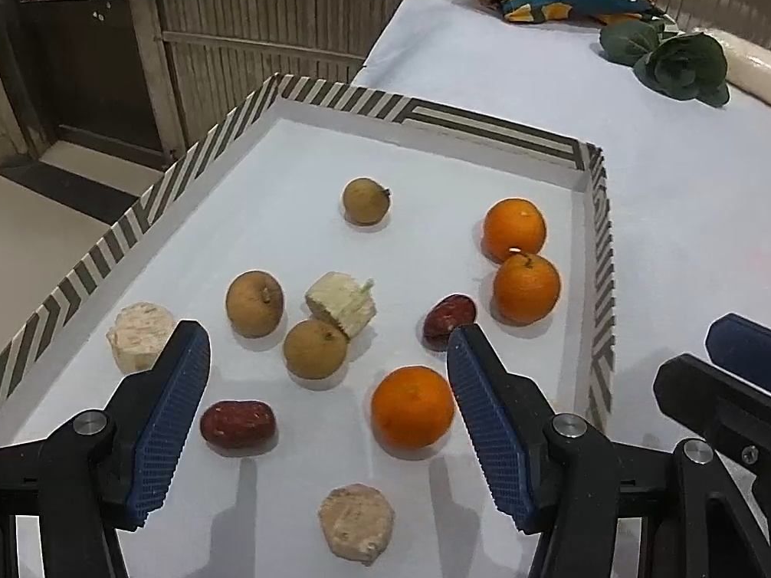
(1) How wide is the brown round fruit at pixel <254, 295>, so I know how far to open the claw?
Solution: Around 1.0 in.
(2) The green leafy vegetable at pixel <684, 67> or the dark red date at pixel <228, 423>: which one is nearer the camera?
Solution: The dark red date.
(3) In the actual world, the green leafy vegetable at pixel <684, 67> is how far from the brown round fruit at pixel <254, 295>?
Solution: Around 20.1 in.
